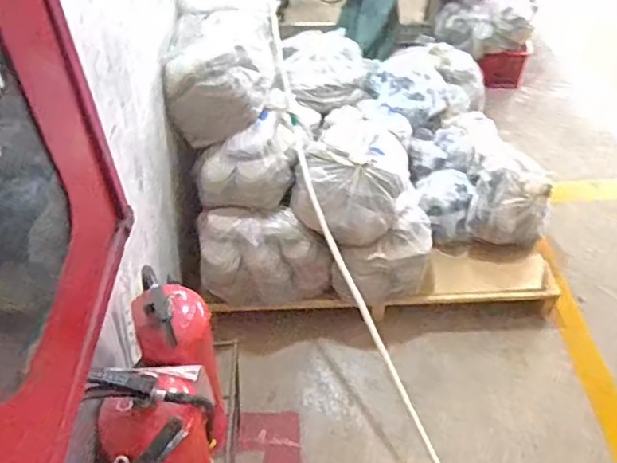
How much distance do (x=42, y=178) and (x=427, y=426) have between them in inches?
55.80

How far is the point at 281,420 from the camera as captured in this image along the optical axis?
1.59 meters

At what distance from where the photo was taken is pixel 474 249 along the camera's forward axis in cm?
191.5

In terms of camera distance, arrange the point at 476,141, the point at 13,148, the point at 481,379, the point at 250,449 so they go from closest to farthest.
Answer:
the point at 13,148
the point at 250,449
the point at 481,379
the point at 476,141

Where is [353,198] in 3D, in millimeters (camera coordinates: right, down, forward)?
(130, -94, 1614)

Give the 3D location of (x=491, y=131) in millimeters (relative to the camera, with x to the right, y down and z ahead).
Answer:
(722, -396, 2214)

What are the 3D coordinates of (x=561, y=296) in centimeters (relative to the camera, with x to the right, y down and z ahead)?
(82.1, 21.0, 183.6)

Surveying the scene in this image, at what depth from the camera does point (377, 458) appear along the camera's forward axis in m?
1.57

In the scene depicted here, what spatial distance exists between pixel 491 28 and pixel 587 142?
686 millimetres

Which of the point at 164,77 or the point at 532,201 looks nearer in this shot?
the point at 164,77

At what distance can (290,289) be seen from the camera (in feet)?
5.61

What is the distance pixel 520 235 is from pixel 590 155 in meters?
0.95

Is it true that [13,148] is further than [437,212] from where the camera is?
No

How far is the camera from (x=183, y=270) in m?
1.90

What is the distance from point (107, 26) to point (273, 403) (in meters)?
1.07

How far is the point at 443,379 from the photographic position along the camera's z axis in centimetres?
173.0

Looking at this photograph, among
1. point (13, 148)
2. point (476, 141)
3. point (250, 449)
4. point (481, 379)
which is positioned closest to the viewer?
point (13, 148)

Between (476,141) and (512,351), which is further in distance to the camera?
(476,141)

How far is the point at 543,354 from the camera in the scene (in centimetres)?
174.5

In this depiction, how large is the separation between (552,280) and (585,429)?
0.47 meters

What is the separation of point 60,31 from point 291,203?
1.21m

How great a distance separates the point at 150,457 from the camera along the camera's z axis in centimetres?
77.2

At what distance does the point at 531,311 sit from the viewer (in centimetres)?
183.8
